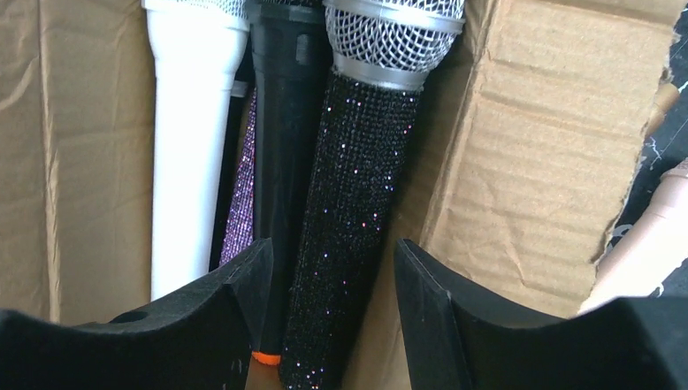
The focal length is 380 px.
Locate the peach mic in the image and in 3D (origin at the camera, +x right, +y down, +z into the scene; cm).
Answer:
(661, 220), at (21.3, 1.7, 25.9)

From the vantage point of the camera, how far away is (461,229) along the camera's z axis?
0.134m

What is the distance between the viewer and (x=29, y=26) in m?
0.122

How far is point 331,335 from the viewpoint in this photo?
18.5 cm

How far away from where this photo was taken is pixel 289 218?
0.185m

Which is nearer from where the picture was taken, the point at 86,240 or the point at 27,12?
the point at 27,12

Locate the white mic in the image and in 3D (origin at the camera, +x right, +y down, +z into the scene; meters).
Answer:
(183, 158), at (-0.081, -0.018, 0.190)

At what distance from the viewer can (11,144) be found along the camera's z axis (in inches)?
5.11

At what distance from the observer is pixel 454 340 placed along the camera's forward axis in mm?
76

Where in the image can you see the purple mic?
(243,185)

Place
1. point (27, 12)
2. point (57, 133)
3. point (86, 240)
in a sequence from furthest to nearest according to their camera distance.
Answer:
1. point (86, 240)
2. point (57, 133)
3. point (27, 12)

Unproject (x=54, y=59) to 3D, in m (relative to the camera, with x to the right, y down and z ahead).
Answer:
(-0.103, -0.048, 0.133)

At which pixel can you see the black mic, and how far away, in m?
(284,114), 0.168 m

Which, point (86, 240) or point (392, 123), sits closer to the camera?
point (392, 123)

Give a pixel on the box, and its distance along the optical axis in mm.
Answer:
(510,158), 128 mm

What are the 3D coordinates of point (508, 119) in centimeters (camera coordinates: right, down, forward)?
(5.4, -2.5, 12.7)

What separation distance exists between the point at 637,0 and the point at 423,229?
97mm

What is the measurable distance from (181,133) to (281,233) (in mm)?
69

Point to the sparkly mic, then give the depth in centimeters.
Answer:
(351, 202), 15.9 centimeters

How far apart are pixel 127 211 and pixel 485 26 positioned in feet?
0.605

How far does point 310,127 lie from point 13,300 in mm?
138

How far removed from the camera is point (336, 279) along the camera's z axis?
0.174 metres

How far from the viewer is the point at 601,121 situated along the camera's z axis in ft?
0.412
